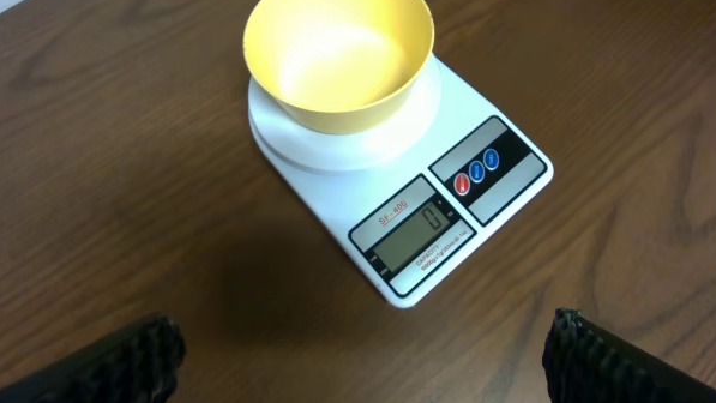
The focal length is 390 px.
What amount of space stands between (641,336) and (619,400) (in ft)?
0.719

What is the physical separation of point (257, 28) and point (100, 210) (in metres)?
0.183

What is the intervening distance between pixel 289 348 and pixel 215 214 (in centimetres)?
11.2

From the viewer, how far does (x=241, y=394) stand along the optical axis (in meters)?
0.242

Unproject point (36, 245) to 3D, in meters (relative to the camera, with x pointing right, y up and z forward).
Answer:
(-0.238, -0.032, 0.290)

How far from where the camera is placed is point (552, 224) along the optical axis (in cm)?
27.1

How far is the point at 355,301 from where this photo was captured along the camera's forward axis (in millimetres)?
259

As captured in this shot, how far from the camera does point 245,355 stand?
9.86 inches

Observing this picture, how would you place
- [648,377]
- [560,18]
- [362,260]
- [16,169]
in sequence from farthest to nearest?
[560,18] → [16,169] → [362,260] → [648,377]

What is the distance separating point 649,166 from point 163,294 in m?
0.363

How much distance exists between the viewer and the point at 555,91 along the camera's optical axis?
31.4 cm

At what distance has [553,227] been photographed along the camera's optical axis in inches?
10.64

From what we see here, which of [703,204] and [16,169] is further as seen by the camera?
[16,169]

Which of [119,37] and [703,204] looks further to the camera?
[119,37]

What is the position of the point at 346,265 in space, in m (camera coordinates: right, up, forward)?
(-0.008, -0.044, 0.269)

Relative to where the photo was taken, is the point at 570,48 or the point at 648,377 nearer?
the point at 648,377

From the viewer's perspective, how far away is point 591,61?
32.4 cm

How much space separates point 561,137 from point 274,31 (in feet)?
0.747

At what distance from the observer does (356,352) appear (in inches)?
9.72

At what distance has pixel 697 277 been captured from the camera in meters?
0.251

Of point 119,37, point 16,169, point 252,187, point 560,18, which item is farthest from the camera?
point 119,37

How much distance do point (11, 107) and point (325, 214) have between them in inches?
12.09

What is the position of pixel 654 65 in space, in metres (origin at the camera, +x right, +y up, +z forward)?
(0.249, 0.114, 0.318)
